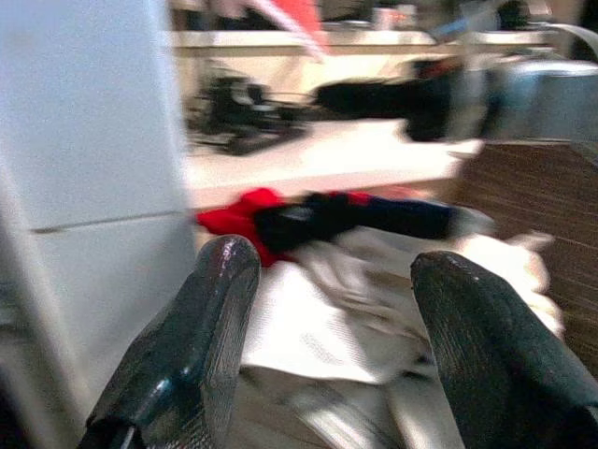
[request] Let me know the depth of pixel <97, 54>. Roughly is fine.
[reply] 27 centimeters
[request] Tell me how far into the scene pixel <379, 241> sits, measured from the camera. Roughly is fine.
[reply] 33 centimeters
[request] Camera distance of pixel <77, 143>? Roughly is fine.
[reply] 29 centimeters
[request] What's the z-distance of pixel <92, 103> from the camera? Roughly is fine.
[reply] 28 centimeters
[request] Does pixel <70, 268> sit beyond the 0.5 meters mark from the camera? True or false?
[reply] false
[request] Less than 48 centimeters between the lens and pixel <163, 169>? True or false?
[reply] true
